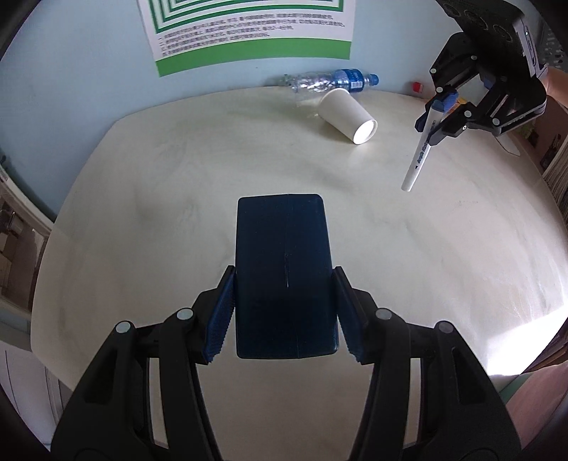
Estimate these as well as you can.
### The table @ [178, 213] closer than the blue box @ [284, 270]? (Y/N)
N

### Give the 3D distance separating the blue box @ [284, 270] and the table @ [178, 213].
roughly 21.8cm

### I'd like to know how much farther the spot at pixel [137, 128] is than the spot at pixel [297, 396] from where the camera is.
roughly 25.9cm

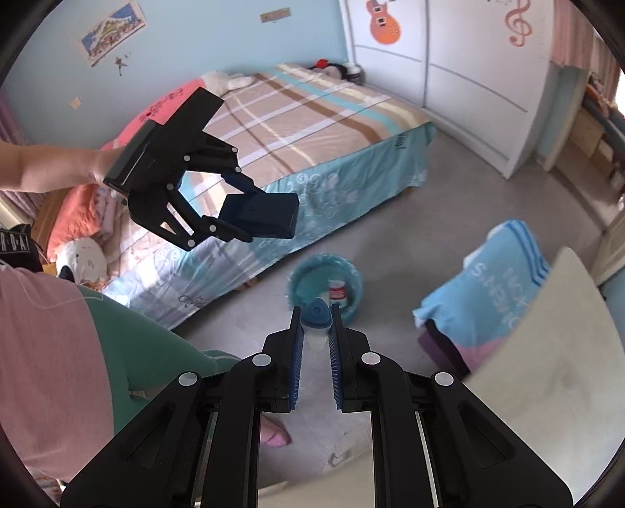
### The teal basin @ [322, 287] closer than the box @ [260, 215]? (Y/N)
N

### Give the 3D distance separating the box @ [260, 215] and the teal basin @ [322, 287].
roughly 68.9cm

